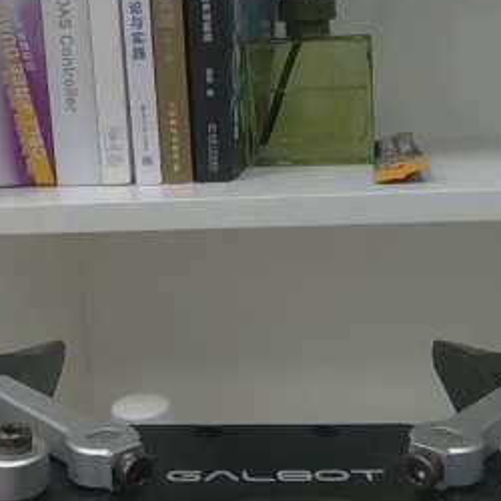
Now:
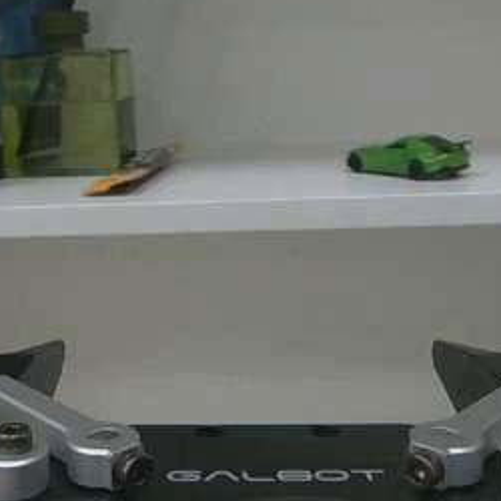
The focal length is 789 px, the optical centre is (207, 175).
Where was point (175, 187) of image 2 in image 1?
[460, 174]
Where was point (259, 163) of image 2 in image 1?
[500, 151]
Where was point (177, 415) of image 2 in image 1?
[371, 410]
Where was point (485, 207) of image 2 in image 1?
out of view
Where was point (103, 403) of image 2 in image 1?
[294, 398]
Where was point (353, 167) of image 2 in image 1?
out of view
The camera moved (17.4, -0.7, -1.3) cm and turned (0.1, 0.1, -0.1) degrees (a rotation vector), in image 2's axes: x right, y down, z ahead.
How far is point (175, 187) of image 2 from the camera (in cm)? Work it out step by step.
Same point in image 1: (460, 174)
Lens distortion: small
Without the rotation = (460, 174) rotated by (-0.1, -0.1, 0.1) degrees = (458, 176)
Parallax in x = 458 - 175 = 283 px
Pixels from centre = 458 - 207 = 251 px
Depth = (focal length * move right - pixels from centre * move ahead) / parallax = (789 * 17.4 - 251 * (-1.3)) / 283 = (13728.6 - (-326.3)) / 283 = 14054.9 / 283 = 49.7 cm
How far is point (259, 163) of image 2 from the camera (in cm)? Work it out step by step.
Same point in image 1: (500, 151)
Lens distortion: small
Without the rotation = (500, 151) rotated by (-0.1, -0.1, 0.1) degrees = (498, 153)
Parallax in x = 498 - 259 = 239 px
Pixels from centre = 498 - 207 = 291 px
Depth = (focal length * move right - pixels from centre * move ahead) / parallax = (789 * 17.4 - 291 * (-1.3)) / 239 = (13728.6 - (-378.3)) / 239 = 14106.9 / 239 = 59.0 cm
